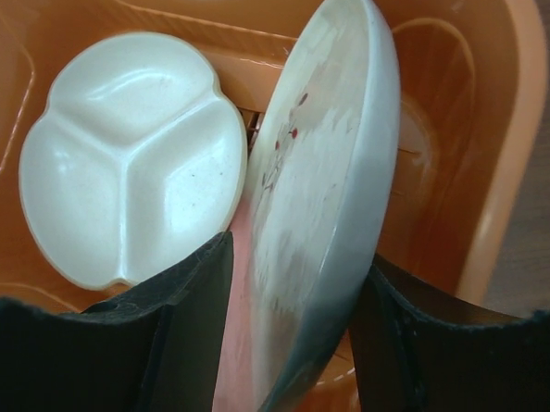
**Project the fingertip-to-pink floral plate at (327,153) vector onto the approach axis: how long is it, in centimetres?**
0.5 cm

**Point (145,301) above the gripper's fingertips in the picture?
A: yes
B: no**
B

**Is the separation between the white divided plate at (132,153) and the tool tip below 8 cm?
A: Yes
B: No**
B

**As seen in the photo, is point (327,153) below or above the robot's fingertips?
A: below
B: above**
B

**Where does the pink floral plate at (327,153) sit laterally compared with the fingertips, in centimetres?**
1.4 cm to the right

